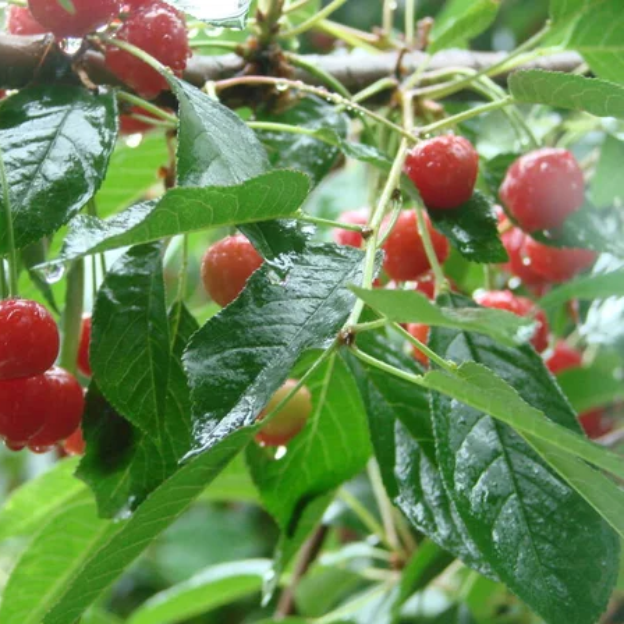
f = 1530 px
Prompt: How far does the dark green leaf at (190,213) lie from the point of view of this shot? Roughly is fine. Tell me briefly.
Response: The depth of the dark green leaf at (190,213) is 12 in.

